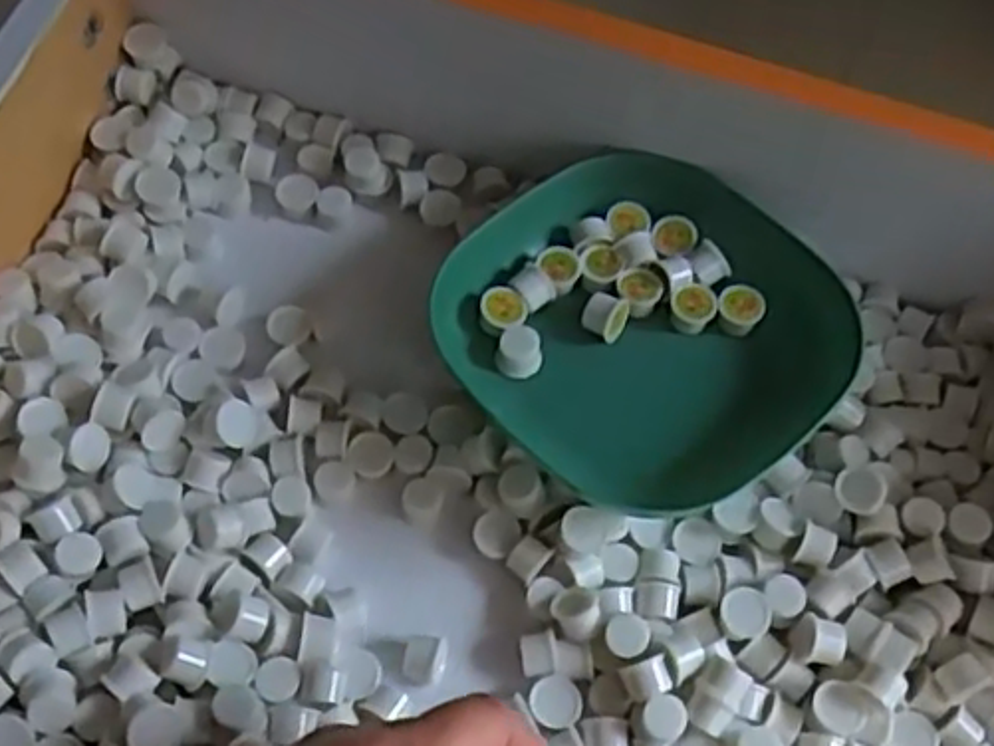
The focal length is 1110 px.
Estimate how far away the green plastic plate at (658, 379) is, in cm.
41.6
